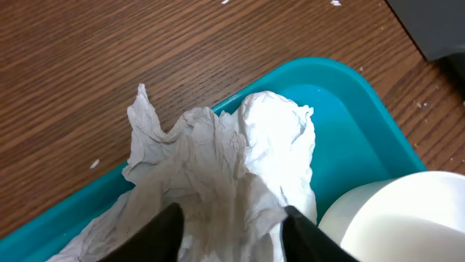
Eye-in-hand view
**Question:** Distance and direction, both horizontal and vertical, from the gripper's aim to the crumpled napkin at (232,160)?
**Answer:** 0.001 m right, 0.009 m up

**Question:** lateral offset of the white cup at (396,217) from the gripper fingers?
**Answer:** 0.082 m right

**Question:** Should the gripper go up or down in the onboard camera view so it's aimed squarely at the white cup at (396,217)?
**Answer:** Down

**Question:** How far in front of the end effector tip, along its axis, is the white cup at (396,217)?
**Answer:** 0.015 m

